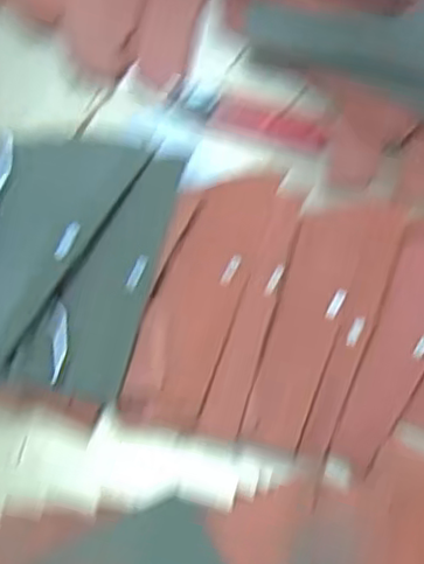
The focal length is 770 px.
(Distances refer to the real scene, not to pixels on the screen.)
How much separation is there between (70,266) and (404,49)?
235 millimetres

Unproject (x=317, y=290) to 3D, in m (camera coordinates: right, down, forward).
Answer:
(0.057, 0.005, 0.418)

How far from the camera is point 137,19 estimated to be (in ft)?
1.61

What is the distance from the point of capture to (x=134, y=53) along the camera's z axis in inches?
19.40

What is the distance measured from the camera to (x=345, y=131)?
47.2 cm

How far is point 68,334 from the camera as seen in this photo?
415 mm

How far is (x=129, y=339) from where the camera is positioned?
422mm

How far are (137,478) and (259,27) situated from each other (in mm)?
280

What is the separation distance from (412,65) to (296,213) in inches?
4.65

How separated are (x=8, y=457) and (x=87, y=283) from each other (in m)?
0.10

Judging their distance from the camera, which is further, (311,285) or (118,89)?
(118,89)

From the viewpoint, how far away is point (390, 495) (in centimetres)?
36.8

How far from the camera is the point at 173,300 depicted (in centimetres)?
42.2

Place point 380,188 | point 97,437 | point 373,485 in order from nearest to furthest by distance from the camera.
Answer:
point 373,485, point 97,437, point 380,188

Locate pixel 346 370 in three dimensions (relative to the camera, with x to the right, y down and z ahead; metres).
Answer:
(0.072, 0.048, 0.409)

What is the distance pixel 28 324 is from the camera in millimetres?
413

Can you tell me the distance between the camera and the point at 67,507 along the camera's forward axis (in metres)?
0.39

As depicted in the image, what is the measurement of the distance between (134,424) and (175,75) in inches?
8.62

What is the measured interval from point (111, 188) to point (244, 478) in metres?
0.17

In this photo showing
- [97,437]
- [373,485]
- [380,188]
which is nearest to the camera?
[373,485]

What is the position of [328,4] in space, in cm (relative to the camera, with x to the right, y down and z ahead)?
(7.2, -16.8, 48.5)

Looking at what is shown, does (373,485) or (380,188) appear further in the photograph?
(380,188)

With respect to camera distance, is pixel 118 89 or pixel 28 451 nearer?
pixel 28 451
